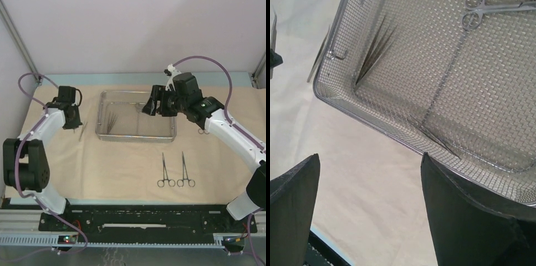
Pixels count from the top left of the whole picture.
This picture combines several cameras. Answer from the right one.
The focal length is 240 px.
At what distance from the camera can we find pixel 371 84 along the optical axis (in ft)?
1.34

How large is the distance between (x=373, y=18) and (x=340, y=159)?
0.26 m

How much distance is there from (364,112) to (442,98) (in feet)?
0.42

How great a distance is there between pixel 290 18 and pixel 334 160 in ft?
1.08

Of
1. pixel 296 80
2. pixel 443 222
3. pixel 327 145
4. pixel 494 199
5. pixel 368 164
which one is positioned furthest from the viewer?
pixel 296 80

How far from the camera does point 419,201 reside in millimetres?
372

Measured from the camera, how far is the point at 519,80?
1.057 ft

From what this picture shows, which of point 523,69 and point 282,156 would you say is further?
point 282,156

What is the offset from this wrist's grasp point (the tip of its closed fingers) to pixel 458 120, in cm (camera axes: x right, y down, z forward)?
(9.8, -3.4, 20.3)

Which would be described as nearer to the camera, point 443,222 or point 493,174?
point 443,222

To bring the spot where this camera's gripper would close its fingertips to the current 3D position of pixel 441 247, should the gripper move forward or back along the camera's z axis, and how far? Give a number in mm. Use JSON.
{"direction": "back", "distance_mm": 37}

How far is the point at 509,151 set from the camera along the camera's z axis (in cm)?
32.6

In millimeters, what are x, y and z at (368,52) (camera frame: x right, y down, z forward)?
(-61, -140, 409)

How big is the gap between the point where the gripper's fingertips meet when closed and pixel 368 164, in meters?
0.27

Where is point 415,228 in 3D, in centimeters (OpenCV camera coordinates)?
(1.8, 14.8, 37.5)

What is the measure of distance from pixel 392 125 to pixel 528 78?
193 mm

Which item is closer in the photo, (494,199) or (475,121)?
(494,199)

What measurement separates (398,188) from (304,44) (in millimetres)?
349

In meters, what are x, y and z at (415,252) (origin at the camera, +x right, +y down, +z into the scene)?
(0.018, 0.186, 0.375)

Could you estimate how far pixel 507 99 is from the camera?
328 millimetres

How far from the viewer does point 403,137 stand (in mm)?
339

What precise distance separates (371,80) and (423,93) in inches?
3.84

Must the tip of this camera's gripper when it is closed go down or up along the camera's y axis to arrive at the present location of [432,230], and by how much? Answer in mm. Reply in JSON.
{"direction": "down", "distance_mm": 33}

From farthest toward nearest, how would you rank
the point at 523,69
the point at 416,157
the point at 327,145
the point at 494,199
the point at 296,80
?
the point at 296,80 > the point at 327,145 > the point at 416,157 > the point at 523,69 > the point at 494,199

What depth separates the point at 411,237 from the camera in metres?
0.38

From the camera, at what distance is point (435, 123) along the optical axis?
0.36 m

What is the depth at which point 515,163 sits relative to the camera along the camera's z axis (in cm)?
32.4
